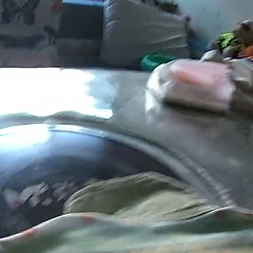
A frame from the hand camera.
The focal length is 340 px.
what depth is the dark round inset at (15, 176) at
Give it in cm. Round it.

27

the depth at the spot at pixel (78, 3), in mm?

1926

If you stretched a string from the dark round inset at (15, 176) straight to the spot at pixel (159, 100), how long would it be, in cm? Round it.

31

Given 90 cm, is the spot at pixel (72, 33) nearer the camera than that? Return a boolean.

false

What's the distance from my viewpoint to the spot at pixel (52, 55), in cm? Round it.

182

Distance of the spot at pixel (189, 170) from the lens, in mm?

353

